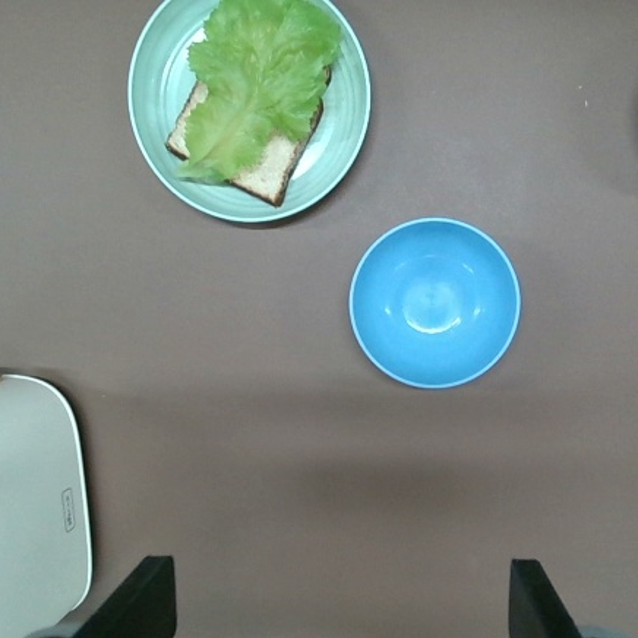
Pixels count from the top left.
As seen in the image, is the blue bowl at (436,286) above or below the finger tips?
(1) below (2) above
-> 2
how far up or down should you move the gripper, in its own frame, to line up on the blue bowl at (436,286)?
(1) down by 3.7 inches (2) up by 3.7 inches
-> 2
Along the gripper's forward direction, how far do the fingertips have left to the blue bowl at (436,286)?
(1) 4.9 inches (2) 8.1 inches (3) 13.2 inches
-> 3
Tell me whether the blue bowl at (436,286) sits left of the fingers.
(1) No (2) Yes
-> 1
